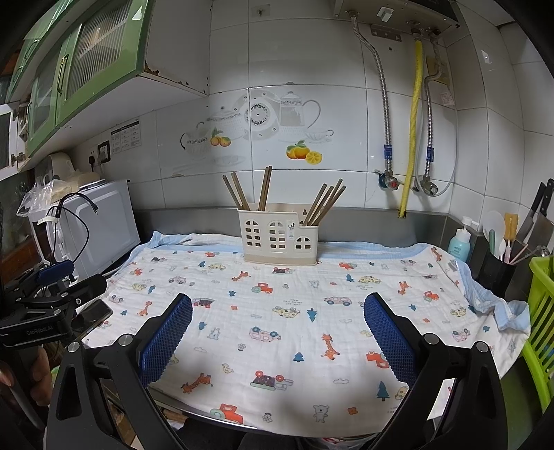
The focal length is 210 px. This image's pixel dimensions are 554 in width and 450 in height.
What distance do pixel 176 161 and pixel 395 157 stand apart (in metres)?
0.68

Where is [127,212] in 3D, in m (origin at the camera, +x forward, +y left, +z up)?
(0.594, 0.503, 0.079)

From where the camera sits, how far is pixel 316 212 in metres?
0.45

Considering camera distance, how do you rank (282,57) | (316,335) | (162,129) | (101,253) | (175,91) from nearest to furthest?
1. (316,335)
2. (175,91)
3. (282,57)
4. (101,253)
5. (162,129)

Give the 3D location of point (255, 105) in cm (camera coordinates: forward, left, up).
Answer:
(52.0, 6.0, 36.7)

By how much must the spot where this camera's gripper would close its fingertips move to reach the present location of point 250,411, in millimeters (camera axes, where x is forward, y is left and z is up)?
(75, 34, -191)

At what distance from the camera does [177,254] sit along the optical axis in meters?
0.60

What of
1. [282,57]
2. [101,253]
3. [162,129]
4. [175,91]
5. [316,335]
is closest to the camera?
[316,335]

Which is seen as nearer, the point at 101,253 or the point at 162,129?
the point at 101,253

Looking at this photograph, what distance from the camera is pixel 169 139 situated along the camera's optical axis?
0.58 meters

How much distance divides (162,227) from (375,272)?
69.7 centimetres

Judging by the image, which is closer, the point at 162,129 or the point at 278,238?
the point at 278,238

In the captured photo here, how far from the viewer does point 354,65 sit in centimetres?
42.9

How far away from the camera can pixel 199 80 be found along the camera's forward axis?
0.45m

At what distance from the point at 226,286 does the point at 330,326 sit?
247 millimetres

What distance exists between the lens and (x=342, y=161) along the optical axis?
556 mm

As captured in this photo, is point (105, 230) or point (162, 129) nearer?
point (105, 230)

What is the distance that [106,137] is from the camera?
23.31 inches

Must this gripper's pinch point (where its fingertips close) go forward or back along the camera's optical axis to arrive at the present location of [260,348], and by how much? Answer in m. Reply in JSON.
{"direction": "forward", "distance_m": 0.181}

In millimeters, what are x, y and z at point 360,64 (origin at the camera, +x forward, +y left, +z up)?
(425, -240, 485)

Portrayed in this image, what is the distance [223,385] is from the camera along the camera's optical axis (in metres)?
0.24

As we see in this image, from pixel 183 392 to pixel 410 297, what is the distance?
46.2 centimetres

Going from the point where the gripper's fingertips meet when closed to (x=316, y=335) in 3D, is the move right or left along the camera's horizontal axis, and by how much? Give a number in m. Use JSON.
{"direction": "right", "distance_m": 0.066}

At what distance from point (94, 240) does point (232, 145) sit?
506mm

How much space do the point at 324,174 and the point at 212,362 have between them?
0.53 metres

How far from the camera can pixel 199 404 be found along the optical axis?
208mm

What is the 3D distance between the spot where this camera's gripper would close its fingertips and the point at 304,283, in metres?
0.35
